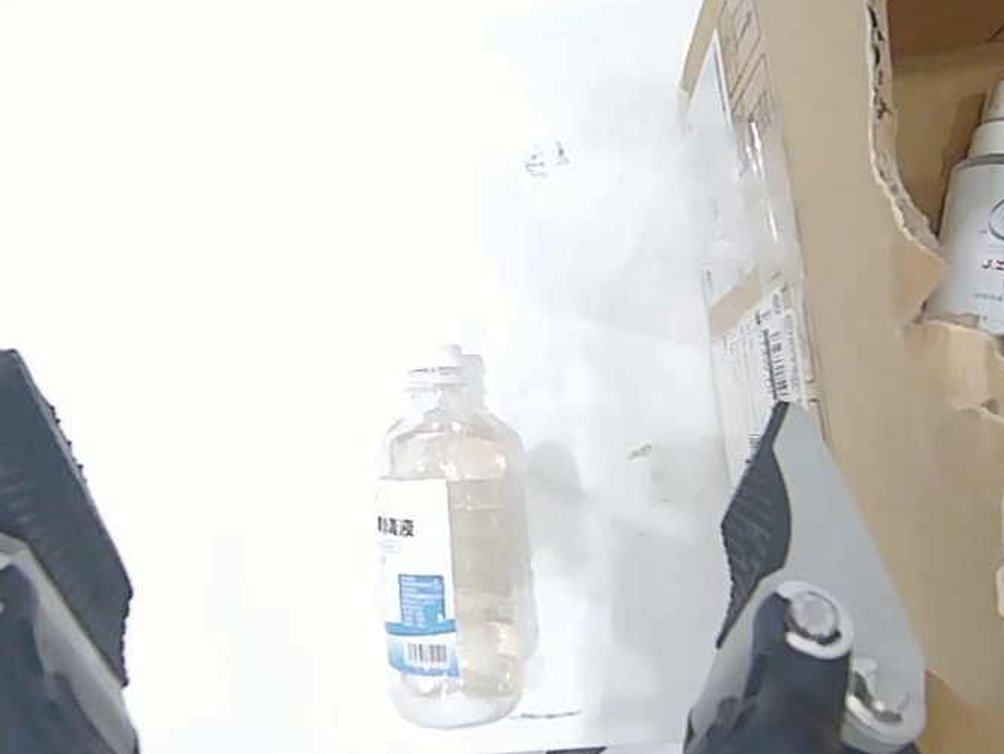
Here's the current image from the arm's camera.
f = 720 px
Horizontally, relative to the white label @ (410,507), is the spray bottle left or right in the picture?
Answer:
Right
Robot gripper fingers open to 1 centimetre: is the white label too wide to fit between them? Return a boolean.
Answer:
True
